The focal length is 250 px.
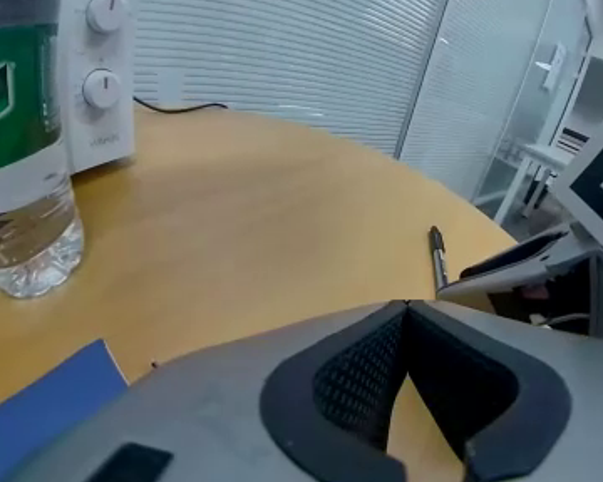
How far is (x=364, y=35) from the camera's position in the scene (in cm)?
66.6

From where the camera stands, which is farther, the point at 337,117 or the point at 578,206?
the point at 337,117

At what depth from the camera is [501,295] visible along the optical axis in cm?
11.6

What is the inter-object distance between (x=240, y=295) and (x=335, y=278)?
2.91 inches

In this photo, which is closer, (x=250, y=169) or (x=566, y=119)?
(x=250, y=169)

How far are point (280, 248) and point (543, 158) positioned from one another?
5.019 feet

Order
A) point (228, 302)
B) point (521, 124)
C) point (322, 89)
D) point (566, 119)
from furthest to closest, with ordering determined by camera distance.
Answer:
point (566, 119)
point (521, 124)
point (322, 89)
point (228, 302)

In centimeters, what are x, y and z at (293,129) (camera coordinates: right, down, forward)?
(-2.6, -23.4, 52.4)

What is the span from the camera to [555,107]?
1.60m

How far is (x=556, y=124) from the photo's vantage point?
1877mm

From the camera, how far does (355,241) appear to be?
9.89 inches

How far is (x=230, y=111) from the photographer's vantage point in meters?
0.57

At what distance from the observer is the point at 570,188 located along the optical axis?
5.7 cm

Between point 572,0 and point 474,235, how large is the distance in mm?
2840

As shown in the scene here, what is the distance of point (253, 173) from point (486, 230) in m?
0.33

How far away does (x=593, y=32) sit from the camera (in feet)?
3.17

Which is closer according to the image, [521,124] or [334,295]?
[334,295]

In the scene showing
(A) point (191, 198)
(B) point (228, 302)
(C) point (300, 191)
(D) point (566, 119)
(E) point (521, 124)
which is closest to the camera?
(B) point (228, 302)

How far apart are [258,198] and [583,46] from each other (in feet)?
12.99

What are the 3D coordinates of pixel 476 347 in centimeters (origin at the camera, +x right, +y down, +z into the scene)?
(4.8, 3.5, 6.3)

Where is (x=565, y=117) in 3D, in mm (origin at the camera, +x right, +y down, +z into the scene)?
(3440, -1535, 1856)

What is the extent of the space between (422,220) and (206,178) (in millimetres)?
273

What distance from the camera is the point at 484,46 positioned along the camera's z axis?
2.700ft
